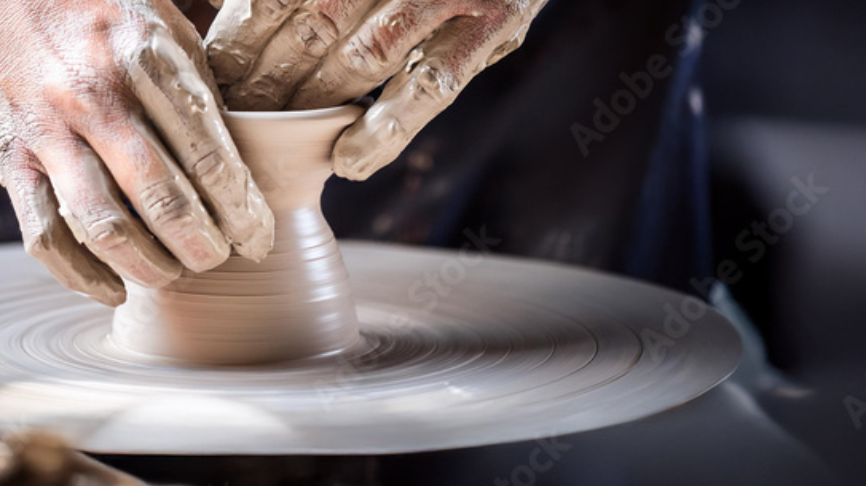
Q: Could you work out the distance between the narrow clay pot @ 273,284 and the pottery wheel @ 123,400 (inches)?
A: The pottery wheel @ 123,400 lies at a distance from the narrow clay pot @ 273,284 of about 3.3 inches.
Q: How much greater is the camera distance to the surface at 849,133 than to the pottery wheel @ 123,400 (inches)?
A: Measured from the camera, the surface at 849,133 sits behind the pottery wheel @ 123,400 by 9.9 inches.
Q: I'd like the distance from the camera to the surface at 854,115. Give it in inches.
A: In this image, the depth of the surface at 854,115 is roughly 37.5 inches.
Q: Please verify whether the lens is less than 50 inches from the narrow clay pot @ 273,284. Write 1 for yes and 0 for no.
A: 1
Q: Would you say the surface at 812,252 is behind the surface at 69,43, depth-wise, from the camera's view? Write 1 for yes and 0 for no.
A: 1
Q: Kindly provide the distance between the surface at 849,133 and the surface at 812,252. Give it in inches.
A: distance from the surface at 849,133 to the surface at 812,252 is roughly 2.6 inches
